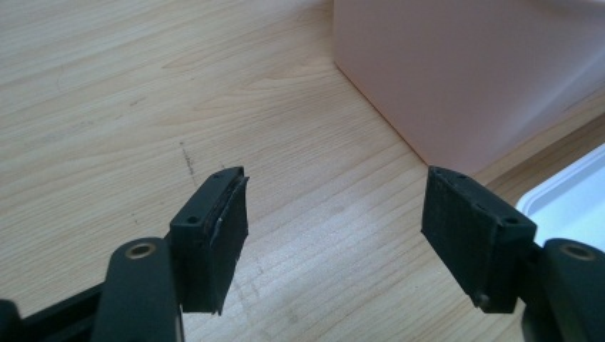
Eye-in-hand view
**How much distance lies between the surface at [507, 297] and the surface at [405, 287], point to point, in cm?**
Straight line: 10.8 centimeters.

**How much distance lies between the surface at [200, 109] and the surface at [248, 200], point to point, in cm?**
Straight line: 8.7 centimeters.

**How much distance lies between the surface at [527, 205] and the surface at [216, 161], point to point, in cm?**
Straight line: 19.0 centimeters.

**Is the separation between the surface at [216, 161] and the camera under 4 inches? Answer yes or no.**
no

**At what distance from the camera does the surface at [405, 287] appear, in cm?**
It's roughly 17.4 centimeters from the lens.

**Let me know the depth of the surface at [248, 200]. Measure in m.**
Roughly 0.201 meters.

